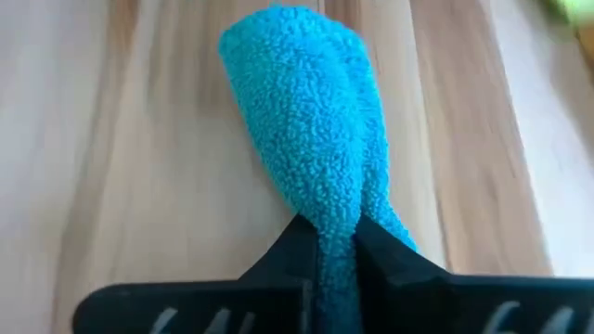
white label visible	0.
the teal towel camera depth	95 mm.
